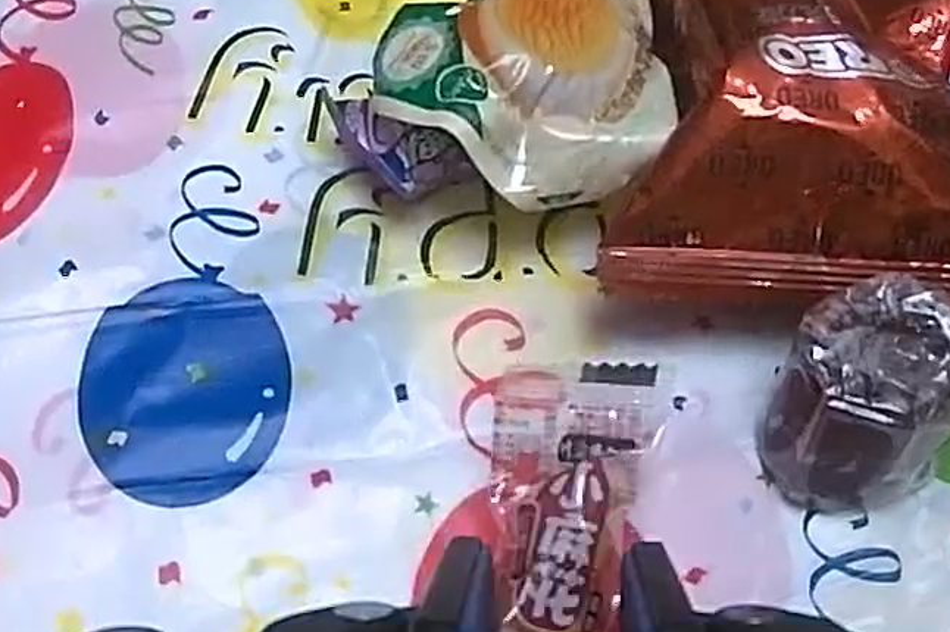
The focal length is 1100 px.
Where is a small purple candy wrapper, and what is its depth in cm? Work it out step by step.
Pixel: (418, 160)
Opposite edges: (352, 99), (445, 186)
Size in the image = sqrt((445 - 352)^2 + (186 - 99)^2) = 127 px
Real size: about 2.4 cm
Depth = focal length * real size / size in the image = 1100 * 2.4 / 127 = 20.8 cm
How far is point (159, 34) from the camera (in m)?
0.22
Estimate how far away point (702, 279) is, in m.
0.19
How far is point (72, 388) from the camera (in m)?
0.18
